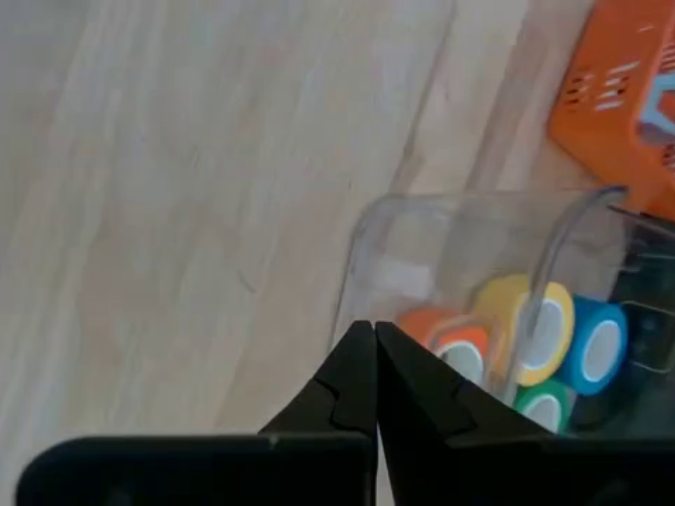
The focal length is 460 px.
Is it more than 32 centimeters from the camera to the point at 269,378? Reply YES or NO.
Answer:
NO
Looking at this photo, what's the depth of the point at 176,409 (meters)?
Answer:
The depth is 0.191 meters.
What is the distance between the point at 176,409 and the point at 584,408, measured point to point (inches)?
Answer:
approx 12.2 inches
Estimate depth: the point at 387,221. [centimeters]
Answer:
About 23.0 centimeters from the camera.
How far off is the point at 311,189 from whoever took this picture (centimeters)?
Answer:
About 20.4 centimeters from the camera.
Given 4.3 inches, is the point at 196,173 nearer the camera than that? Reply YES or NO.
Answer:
NO
